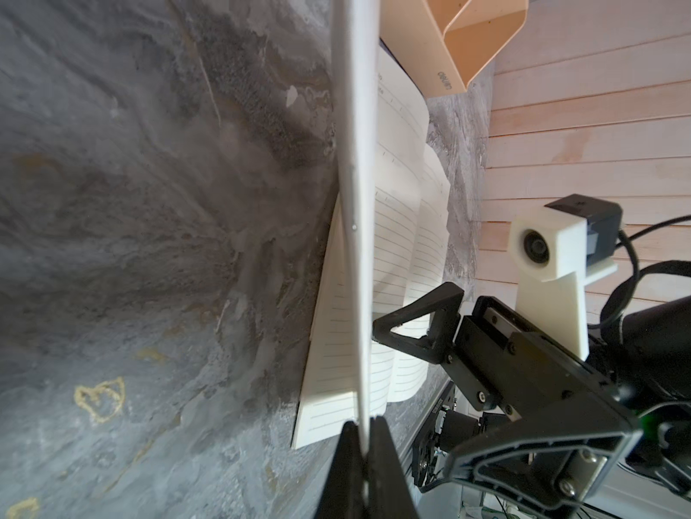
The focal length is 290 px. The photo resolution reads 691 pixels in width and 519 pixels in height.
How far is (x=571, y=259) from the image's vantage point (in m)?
0.139

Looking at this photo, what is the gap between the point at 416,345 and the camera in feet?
0.735

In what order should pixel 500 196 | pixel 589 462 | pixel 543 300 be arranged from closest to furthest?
1. pixel 589 462
2. pixel 543 300
3. pixel 500 196

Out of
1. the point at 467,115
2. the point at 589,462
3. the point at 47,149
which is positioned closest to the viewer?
the point at 47,149

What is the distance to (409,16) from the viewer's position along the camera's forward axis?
200 millimetres

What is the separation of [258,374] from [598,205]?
20.2 centimetres

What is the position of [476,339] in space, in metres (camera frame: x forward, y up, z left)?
(0.214, -0.057, -0.100)

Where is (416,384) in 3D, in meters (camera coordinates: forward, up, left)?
(0.356, -0.147, -0.090)

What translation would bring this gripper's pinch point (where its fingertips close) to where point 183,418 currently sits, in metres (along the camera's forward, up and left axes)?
(0.038, -0.013, 0.078)

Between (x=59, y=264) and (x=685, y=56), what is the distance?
0.856 meters

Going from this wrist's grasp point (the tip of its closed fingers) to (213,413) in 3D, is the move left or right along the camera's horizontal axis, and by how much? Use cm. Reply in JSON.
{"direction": "left", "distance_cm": 7.0}

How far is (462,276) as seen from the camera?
0.558 meters

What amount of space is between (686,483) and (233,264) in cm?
33.5

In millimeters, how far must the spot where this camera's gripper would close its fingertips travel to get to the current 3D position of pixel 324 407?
134

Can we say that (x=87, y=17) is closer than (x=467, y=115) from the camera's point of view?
Yes

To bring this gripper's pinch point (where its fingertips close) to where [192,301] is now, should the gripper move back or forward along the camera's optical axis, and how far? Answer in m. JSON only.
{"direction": "forward", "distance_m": 0.037}

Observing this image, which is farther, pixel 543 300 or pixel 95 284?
pixel 543 300

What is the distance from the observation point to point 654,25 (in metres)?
0.496

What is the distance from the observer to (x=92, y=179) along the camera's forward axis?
10.1 centimetres

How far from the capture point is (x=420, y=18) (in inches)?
7.91

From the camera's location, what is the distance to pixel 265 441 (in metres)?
0.172

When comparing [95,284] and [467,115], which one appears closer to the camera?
[95,284]

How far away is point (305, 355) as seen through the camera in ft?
0.638

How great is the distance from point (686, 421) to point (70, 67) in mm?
346

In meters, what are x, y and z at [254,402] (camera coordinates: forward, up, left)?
(0.163, -0.074, 0.050)

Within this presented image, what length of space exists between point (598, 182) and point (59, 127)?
0.773 metres
